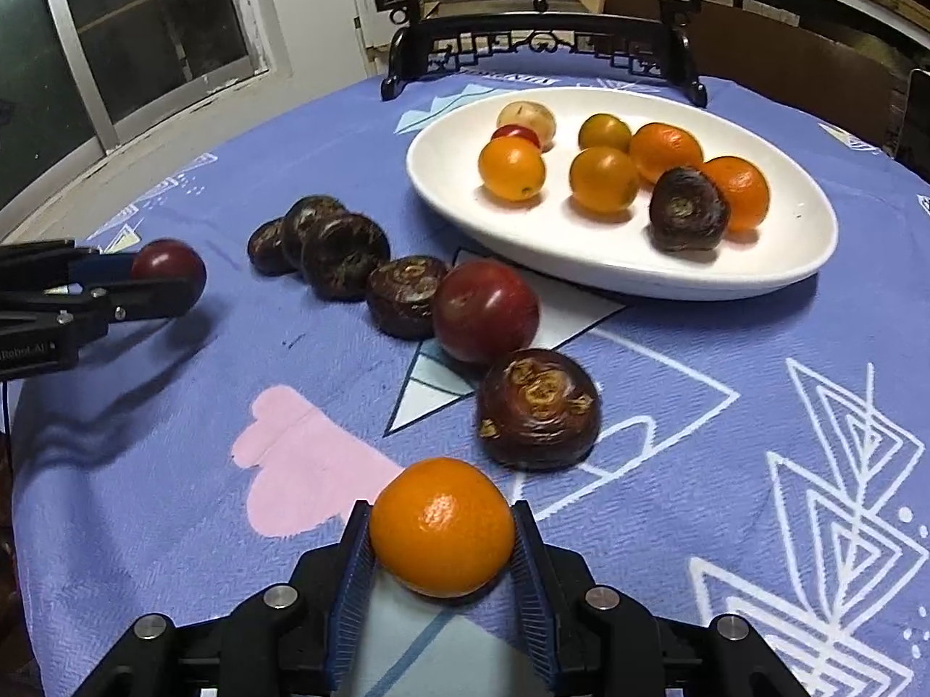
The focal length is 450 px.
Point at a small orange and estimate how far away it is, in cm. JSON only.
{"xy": [442, 526], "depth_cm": 9.8}
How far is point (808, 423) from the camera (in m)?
0.128
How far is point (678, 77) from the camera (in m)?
0.395
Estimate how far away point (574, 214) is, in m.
0.212
